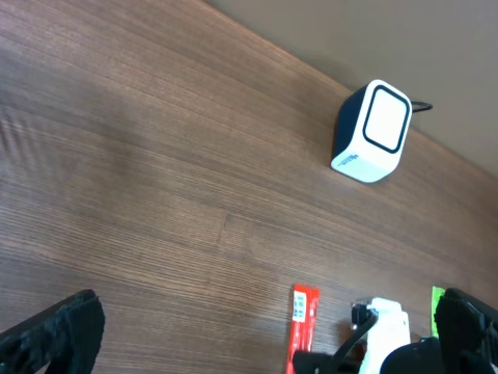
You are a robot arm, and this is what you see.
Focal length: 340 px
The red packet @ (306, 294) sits 0.338 metres from the gripper's fingertips.
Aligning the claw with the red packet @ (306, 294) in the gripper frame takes 0.044 metres to the right and 0.229 metres down.
